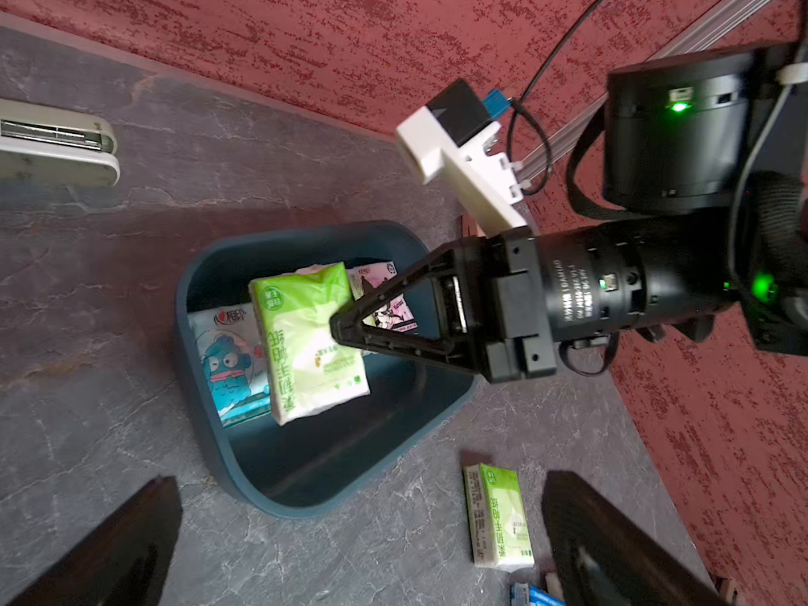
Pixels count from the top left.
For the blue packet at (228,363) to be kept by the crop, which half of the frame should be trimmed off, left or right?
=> Right.
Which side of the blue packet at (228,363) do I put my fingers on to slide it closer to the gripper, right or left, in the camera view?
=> Left.
